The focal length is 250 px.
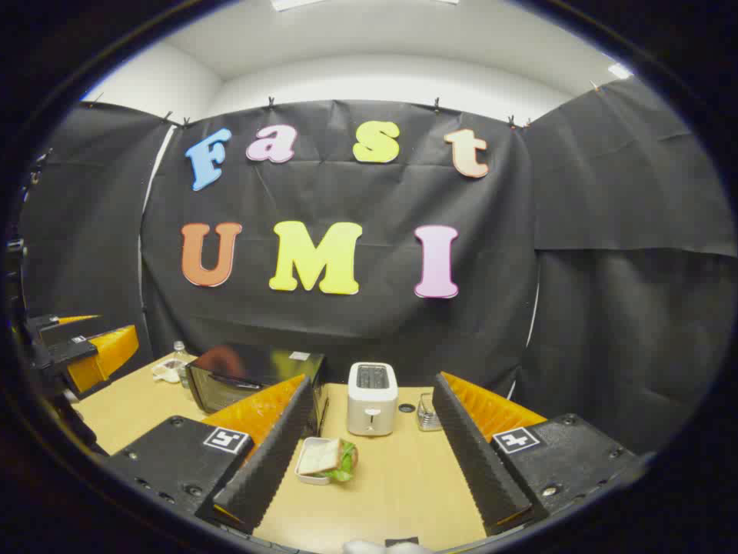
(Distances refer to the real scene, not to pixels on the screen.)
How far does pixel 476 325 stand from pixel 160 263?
1.483 metres

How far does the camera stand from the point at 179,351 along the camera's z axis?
21.11 inches

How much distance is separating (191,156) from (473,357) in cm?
160.9

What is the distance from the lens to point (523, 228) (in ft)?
2.825

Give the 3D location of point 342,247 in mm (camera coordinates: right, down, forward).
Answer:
(-99, -126, 919)

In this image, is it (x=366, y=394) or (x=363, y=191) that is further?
(x=363, y=191)

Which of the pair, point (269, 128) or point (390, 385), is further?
point (269, 128)

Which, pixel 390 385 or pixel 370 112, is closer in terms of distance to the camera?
pixel 390 385

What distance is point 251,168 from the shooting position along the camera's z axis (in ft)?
2.912

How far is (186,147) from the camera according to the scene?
79.9 cm

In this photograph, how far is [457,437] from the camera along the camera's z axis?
0.288 ft

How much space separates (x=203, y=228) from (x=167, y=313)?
53.3cm

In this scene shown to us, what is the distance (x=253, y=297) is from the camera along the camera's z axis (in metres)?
0.927

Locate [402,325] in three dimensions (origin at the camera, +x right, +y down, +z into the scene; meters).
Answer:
(0.125, 0.203, 0.899)

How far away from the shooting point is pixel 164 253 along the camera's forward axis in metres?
0.892

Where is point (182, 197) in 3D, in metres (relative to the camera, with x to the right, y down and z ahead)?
(-0.896, -0.445, 0.876)

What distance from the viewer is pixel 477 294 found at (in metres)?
0.881

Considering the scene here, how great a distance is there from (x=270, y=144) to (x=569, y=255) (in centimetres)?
129.5

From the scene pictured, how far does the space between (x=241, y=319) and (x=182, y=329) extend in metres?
0.383

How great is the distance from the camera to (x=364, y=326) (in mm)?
907

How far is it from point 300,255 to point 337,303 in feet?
0.828
